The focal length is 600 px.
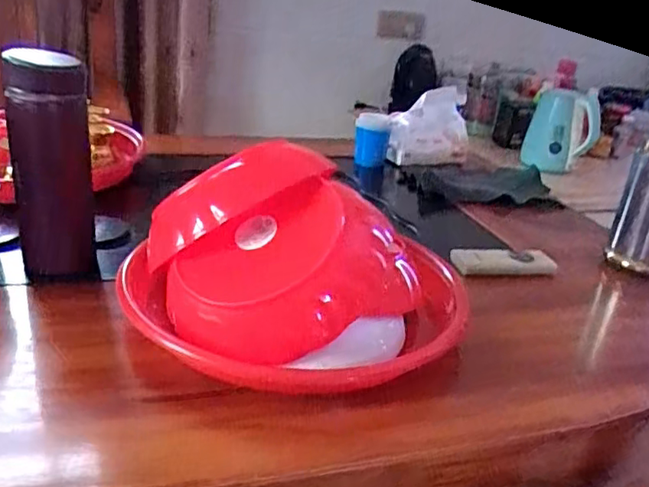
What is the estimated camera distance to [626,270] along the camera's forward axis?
652 mm

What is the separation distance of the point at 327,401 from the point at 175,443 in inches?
4.22

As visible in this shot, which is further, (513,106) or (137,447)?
(513,106)

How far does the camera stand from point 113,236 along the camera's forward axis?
640 mm

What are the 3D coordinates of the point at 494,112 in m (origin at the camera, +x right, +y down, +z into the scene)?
(0.464, -0.360, 1.645)

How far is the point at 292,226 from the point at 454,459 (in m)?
0.194

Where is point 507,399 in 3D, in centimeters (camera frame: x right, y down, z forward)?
(13.3, 11.4, 43.8)

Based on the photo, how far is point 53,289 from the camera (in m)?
0.524

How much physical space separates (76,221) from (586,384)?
20.76 inches

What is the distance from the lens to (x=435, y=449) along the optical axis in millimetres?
392

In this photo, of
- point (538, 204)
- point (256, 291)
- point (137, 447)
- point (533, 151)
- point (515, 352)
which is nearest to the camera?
point (137, 447)

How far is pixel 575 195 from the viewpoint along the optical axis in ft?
4.862

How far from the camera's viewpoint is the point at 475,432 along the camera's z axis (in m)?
0.403

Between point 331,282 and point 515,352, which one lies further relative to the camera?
point 515,352

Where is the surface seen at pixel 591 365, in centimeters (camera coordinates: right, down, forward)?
(21.7, 9.9, 48.8)

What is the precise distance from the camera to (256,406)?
1.339 feet

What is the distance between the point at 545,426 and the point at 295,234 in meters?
0.218

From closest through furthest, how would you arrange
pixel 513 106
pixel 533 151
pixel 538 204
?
pixel 538 204, pixel 533 151, pixel 513 106

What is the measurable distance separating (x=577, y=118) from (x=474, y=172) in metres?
0.653

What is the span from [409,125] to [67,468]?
27.32 inches

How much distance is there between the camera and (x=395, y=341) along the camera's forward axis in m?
0.484

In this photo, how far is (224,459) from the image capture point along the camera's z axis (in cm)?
36.2
